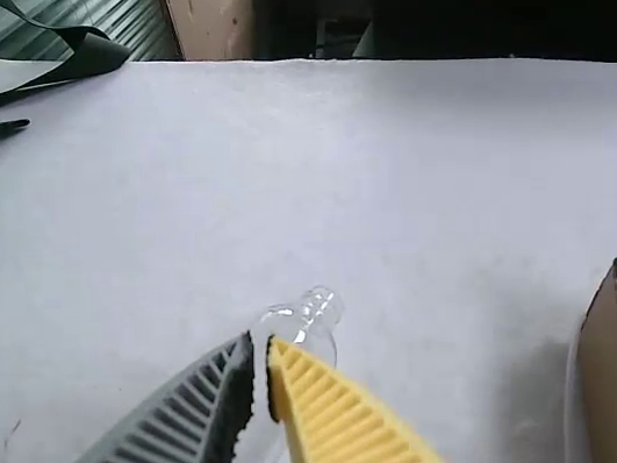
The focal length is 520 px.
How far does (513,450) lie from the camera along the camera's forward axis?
0.21 m

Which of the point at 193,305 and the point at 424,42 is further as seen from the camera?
the point at 424,42

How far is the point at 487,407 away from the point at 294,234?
0.455 feet

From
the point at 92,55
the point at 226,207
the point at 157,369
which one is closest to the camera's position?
the point at 157,369

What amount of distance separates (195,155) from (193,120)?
0.165 feet

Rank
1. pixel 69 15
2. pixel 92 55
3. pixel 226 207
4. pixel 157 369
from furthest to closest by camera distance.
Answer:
pixel 69 15 > pixel 92 55 > pixel 226 207 > pixel 157 369

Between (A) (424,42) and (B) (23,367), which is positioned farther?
(A) (424,42)

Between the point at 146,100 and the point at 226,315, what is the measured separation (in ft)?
0.82

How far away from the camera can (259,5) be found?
130.3 centimetres

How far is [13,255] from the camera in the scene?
0.31 m

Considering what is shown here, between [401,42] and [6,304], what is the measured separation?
0.48m

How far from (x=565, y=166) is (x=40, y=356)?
32.0 centimetres

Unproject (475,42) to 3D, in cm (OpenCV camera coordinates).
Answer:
(17.5, -19.8, 56.9)

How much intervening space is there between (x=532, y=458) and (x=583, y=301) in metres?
0.09

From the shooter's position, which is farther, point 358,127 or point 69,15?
point 69,15

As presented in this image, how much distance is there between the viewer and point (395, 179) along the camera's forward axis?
33.7 centimetres

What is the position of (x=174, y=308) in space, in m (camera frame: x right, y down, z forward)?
(-0.070, 0.040, 0.270)

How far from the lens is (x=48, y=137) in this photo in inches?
16.12

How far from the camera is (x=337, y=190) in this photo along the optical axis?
13.11 inches

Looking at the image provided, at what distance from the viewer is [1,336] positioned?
0.864ft

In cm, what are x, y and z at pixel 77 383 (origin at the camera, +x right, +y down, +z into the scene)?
(-10.8, 7.1, 24.0)

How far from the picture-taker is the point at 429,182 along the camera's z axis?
333mm

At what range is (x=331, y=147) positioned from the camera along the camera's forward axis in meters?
0.37
